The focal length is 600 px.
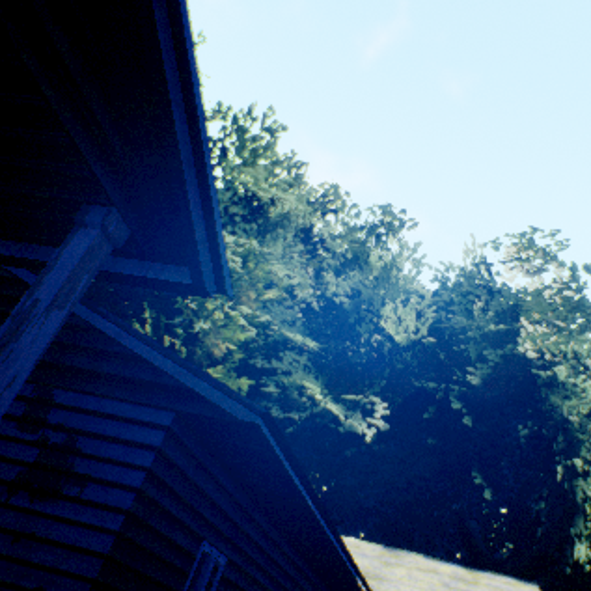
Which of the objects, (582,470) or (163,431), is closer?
(163,431)

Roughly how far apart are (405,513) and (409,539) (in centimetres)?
108

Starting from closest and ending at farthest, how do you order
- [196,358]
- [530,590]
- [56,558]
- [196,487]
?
[56,558] → [196,487] → [530,590] → [196,358]

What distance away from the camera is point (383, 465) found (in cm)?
2335

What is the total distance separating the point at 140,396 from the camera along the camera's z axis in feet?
24.8

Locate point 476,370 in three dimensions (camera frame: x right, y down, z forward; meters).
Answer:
(7.35, 3.03, 23.24)

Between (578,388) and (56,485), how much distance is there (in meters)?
16.8

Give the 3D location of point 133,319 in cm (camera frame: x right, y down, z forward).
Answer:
(-583, 91, 2375)

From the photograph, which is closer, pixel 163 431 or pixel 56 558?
pixel 56 558

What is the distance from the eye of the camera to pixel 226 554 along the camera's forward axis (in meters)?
9.23

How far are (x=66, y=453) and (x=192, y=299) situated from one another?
15797 mm

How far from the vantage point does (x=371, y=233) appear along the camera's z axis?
26.0 meters

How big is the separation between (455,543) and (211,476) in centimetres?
2314

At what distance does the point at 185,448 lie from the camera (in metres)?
7.63

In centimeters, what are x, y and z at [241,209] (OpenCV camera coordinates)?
(-213, -367, 2641)

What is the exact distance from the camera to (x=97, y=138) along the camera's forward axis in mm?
3982

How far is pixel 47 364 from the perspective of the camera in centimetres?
814

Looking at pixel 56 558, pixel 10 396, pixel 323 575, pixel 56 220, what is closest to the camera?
pixel 10 396

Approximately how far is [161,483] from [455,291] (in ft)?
63.4

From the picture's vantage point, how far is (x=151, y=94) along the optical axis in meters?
3.87

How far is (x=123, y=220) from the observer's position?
4322 mm

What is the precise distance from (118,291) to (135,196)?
20937mm

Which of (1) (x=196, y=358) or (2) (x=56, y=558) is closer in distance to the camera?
(2) (x=56, y=558)
